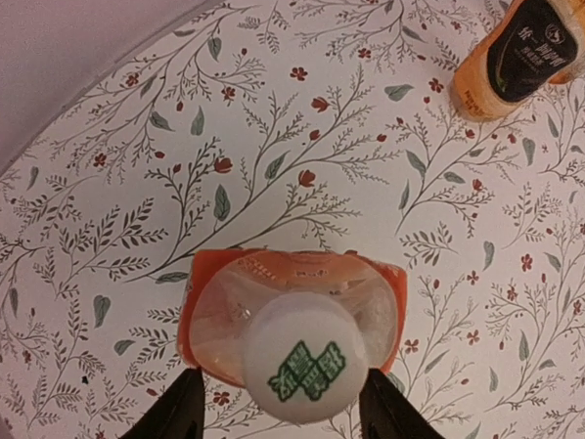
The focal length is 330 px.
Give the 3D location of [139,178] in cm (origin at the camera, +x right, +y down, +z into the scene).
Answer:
(-14.1, -3.8, 28.4)

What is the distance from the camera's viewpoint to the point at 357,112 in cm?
29.7

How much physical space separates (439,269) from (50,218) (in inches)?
14.79

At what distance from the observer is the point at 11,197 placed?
0.917ft

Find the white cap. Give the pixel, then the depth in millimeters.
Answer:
[306,369], 75 millimeters

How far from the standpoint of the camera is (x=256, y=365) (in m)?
0.076

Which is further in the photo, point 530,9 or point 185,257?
point 185,257

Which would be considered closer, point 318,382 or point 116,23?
point 318,382

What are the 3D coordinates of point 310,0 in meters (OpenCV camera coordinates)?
(0.022, -0.249, 0.323)

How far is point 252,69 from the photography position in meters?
0.304

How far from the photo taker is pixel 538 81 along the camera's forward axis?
20.3cm

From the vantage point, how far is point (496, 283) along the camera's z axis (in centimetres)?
27.0

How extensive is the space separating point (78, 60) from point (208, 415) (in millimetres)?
374

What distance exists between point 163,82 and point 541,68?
34.1 centimetres

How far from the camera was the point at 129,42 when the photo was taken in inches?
12.12

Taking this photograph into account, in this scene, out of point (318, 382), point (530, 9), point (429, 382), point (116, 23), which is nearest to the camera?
point (318, 382)

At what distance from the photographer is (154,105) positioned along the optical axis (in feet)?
0.975

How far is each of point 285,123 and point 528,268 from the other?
0.908 ft
